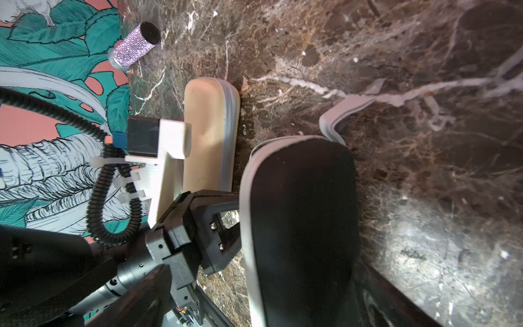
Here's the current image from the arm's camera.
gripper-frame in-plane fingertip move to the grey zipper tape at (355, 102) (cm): right 7 and up 7
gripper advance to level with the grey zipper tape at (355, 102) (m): 0.09
